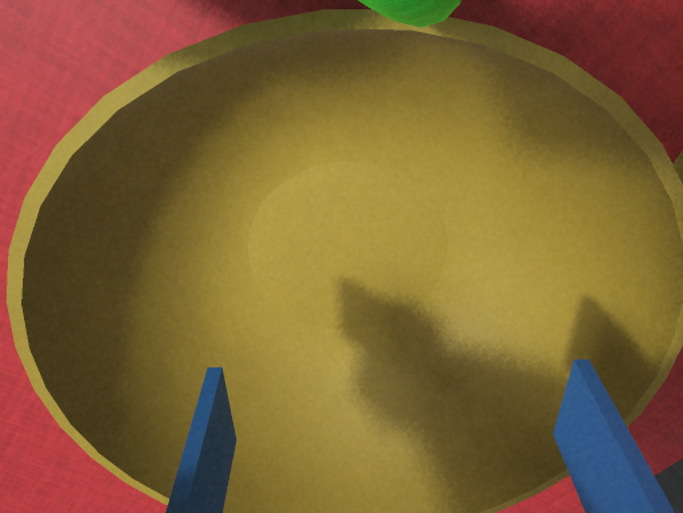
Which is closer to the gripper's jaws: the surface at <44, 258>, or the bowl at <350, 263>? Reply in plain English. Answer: Comparing the surface at <44, 258> with the bowl, the fingertips are nearer to the bowl.
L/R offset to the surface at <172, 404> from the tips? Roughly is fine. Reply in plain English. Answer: The lateral move that lines the hand up with the surface at <172, 404> is 6cm to the left.
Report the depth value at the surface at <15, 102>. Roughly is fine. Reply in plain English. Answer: Looking through the camera, the surface at <15, 102> is about 14cm away.
